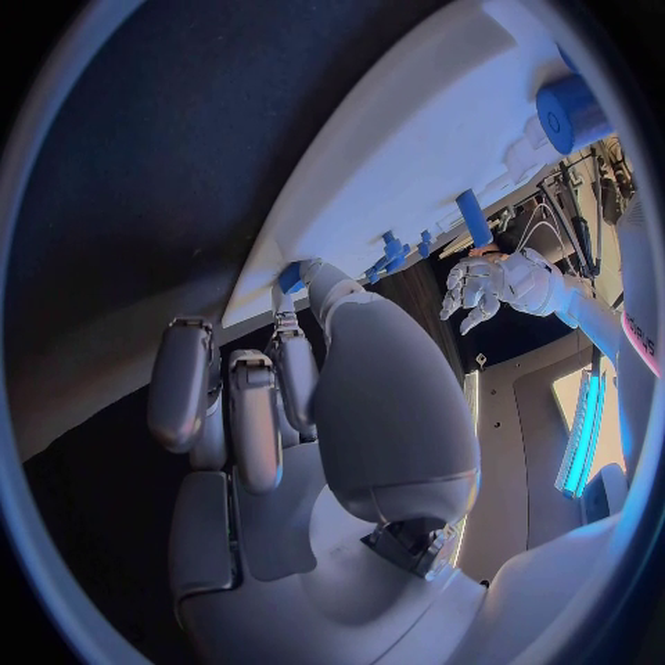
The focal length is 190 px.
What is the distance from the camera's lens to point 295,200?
0.066 meters

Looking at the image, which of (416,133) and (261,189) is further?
(261,189)

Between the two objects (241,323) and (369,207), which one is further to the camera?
(241,323)

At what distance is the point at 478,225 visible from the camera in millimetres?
102

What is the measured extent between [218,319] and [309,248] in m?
0.114

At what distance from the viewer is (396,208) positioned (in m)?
0.088

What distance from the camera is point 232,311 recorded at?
0.464ft

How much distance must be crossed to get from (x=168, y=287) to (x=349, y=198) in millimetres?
93

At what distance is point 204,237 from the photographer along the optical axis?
2.58 inches

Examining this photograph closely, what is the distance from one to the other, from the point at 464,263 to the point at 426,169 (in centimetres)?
41.1

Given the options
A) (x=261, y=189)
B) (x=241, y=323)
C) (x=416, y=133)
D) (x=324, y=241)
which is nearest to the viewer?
(x=416, y=133)

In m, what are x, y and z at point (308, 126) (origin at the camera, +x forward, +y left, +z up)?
(0.048, 0.007, 0.055)

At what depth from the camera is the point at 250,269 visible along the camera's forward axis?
102mm

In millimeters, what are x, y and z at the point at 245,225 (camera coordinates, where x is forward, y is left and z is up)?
(75, 38, 39)

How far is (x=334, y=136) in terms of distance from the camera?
0.048 m

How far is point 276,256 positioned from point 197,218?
0.173 ft

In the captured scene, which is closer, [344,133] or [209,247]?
[344,133]

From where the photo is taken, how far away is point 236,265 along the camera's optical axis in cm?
9.8

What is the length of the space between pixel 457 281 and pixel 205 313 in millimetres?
466

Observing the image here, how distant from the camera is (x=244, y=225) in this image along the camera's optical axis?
0.246ft

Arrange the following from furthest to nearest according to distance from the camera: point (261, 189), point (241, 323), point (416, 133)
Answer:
point (241, 323), point (261, 189), point (416, 133)

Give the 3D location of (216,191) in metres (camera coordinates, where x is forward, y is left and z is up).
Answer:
(0.051, 0.039, 0.039)
